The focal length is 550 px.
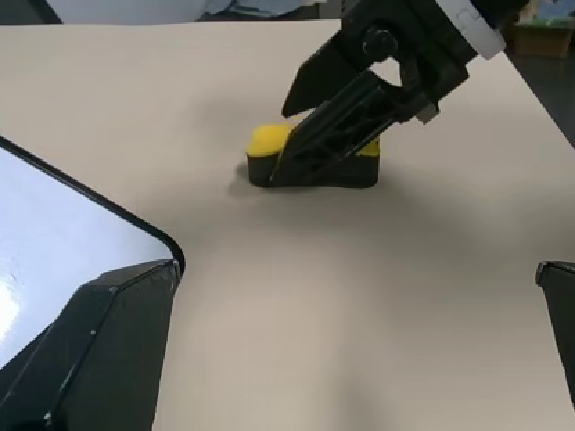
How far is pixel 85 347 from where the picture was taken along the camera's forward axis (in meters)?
0.064

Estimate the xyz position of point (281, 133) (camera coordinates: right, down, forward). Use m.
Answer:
(-0.003, -0.043, 0.294)

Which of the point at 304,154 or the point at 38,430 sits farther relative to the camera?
the point at 304,154

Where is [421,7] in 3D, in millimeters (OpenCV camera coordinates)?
(56, -86, 226)

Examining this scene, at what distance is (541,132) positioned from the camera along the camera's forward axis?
351mm

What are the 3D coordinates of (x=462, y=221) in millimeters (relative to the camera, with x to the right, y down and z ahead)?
(89, 3, 276)

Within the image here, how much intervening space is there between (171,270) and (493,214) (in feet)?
0.721

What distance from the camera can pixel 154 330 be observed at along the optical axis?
9.0cm

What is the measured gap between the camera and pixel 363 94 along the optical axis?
24.3 centimetres

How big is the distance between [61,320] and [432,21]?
20.4 centimetres

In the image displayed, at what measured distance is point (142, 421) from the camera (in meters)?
0.082

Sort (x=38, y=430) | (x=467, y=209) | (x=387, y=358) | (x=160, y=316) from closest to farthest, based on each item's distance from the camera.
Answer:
(x=38, y=430), (x=160, y=316), (x=387, y=358), (x=467, y=209)

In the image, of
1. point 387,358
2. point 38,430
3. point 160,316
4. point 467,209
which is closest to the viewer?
point 38,430

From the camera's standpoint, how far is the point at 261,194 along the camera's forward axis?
0.999 feet

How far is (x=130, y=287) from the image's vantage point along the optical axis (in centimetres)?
7.9

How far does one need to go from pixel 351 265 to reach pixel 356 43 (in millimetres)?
100

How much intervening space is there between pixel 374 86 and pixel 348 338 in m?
0.109

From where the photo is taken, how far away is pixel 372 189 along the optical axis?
0.989 feet

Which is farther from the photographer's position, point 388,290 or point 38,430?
point 388,290

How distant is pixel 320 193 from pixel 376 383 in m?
0.128

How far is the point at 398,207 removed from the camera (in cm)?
28.7

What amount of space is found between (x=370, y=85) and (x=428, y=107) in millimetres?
30
